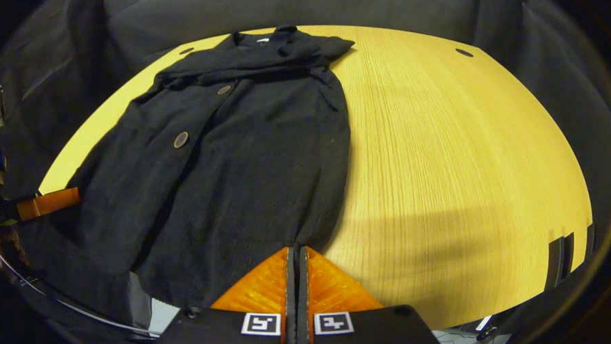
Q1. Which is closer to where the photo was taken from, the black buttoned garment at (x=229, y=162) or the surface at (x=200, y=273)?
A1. The surface at (x=200, y=273).

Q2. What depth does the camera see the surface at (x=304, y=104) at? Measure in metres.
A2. 0.247 metres.

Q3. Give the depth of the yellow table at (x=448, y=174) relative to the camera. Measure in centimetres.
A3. 18.5 centimetres.

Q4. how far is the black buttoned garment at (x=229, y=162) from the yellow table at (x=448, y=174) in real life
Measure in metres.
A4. 0.205 metres.

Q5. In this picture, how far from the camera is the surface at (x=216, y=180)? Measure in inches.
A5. 7.0 inches.

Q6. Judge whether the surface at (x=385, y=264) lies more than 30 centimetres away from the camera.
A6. No.

